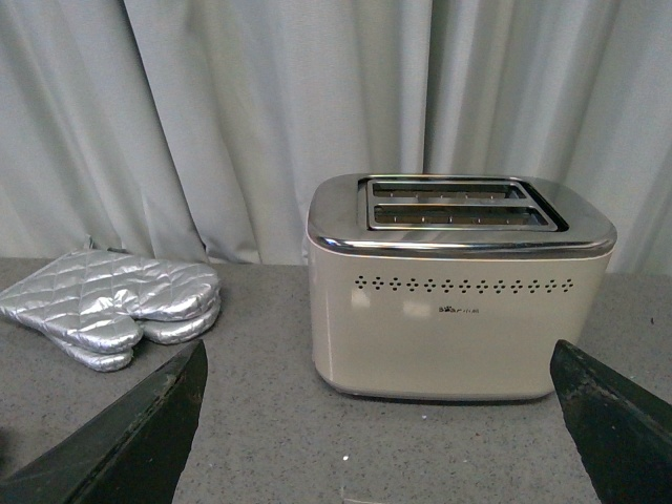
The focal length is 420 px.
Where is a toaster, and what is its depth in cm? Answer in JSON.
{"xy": [452, 280], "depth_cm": 31.9}
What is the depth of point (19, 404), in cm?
40.9
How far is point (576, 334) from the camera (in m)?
0.357
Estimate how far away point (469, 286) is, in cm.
32.1
